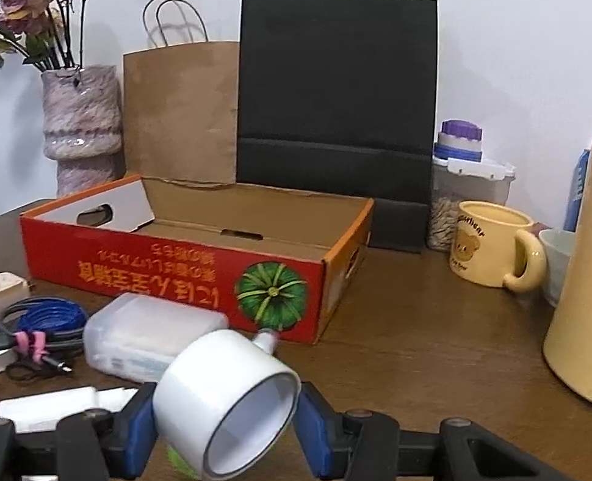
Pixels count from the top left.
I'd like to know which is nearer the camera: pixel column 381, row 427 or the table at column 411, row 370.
Pixel column 381, row 427
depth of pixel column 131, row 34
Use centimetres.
68.7 centimetres
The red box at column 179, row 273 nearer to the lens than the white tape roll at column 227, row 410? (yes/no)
No
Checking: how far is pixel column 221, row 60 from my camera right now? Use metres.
0.620 metres
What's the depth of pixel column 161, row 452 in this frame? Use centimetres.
22.8 centimetres
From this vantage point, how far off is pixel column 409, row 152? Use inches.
21.7 inches
